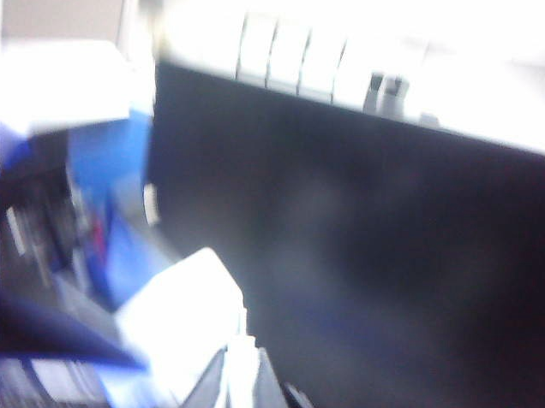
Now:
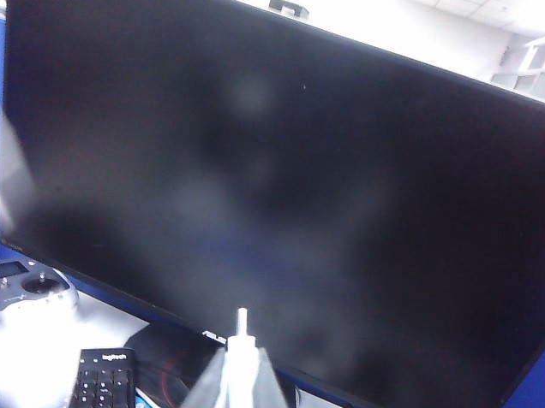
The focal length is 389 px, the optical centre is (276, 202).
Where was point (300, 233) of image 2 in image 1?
[385, 300]
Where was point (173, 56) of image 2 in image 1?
[274, 143]
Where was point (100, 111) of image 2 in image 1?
[216, 187]
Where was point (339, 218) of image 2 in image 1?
[425, 287]
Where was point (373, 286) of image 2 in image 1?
[464, 361]
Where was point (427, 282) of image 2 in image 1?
[524, 361]
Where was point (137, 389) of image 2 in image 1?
out of view
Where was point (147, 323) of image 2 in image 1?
hidden
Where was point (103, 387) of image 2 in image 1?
out of view
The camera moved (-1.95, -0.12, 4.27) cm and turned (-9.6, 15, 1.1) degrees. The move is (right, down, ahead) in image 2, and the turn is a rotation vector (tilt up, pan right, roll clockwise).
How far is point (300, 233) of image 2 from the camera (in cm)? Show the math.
Same point in image 1: (385, 300)
Lens distortion: small
Corrected for the turn = (385, 300) rotated by (9.6, -15, -1.1) degrees = (280, 229)
Disparity in x = 280 - 300 = -20 px
Pixels from centre = 280 - 276 = 4 px
Depth = (focal length * move right - pixels from centre * move ahead) / disparity = (389 * (-1.95) - 4 * 4.27) / (-20) = (-758.55 - 17.08) / (-20) = -775.63 / (-20) = 38.8 cm
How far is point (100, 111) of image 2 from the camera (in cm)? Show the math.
Same point in image 1: (216, 187)
Lens distortion: small
Corrected for the turn = (216, 187) rotated by (9.6, -15, -1.1) degrees = (101, 119)
Disparity in y = 119 - 111 = 8 px, too small to triangulate
Depth ≈ 40.4 cm
